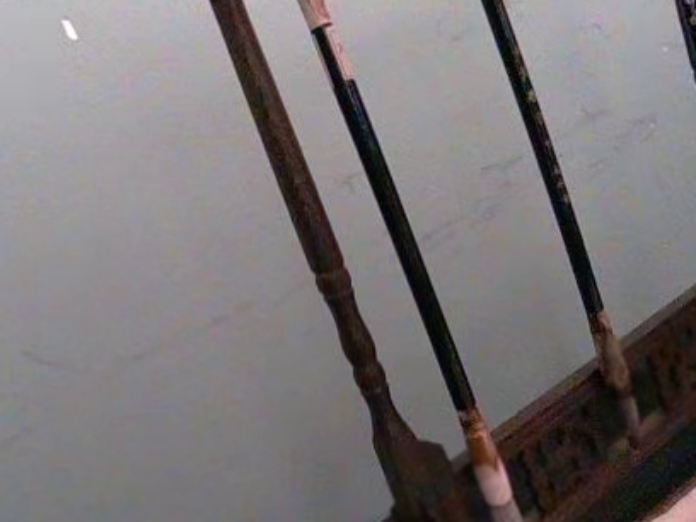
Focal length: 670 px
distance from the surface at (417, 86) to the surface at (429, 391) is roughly 20 cm
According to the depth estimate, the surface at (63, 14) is 33 cm from the camera.
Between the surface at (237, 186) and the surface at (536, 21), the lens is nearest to the surface at (237, 186).
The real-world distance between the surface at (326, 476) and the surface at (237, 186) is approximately 19 cm.
